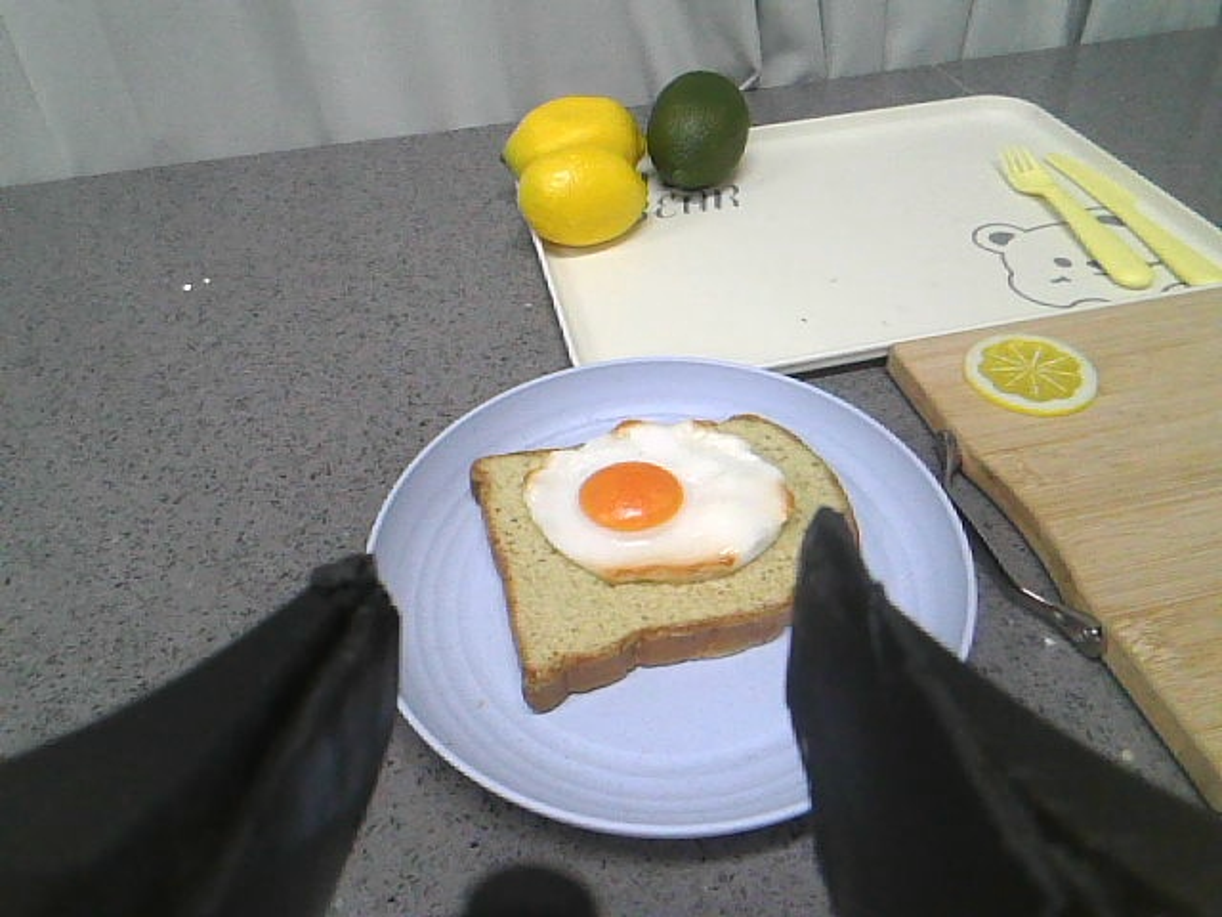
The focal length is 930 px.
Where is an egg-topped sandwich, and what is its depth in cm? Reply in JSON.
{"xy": [659, 545], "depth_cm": 34.5}
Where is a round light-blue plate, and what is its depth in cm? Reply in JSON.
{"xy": [461, 709], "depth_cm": 32.1}
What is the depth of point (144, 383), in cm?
49.3
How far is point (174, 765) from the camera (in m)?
0.070
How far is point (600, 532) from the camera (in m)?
0.351
